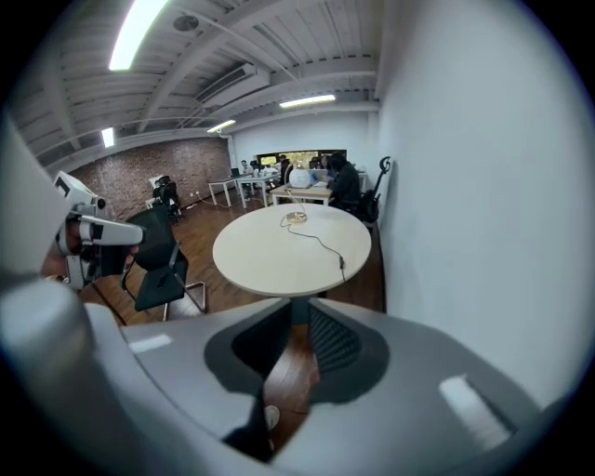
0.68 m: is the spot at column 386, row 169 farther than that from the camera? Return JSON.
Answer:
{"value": true}
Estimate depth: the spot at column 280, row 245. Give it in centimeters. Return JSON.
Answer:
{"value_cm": 72.5}
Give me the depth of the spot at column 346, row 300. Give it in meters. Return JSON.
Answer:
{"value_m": 1.163}
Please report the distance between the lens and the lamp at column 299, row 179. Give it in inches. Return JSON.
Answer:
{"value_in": 30.6}
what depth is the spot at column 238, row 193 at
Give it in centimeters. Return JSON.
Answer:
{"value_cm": 471.5}
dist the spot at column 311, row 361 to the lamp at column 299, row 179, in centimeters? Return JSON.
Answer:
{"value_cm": 116.6}
